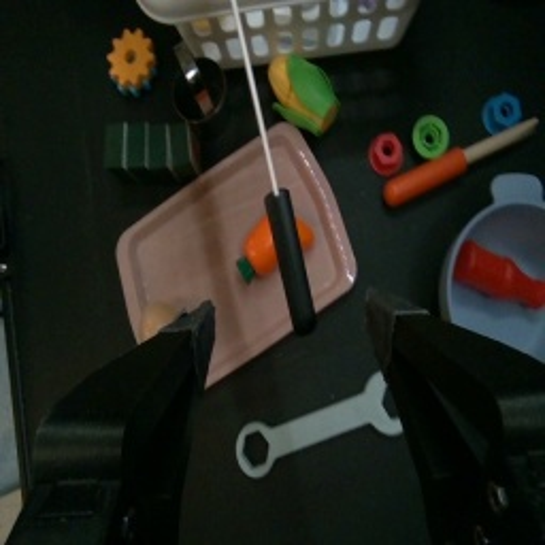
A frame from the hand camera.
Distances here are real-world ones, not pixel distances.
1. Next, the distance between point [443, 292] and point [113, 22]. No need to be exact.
18 in
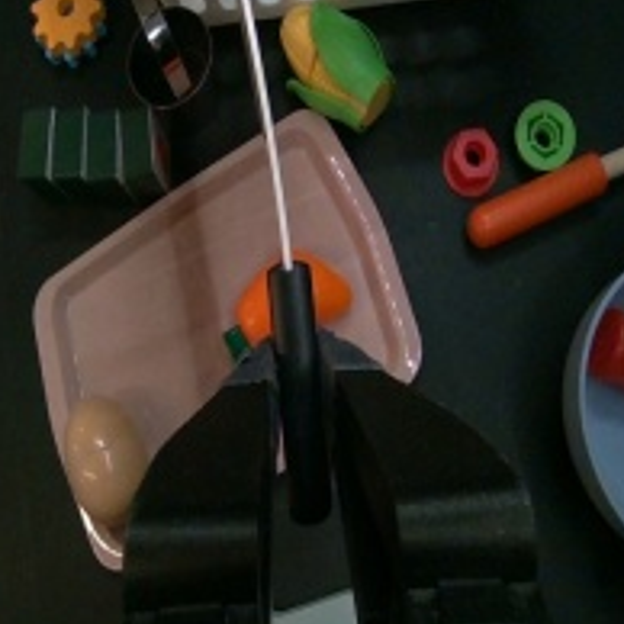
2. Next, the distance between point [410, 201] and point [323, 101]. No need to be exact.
3 in
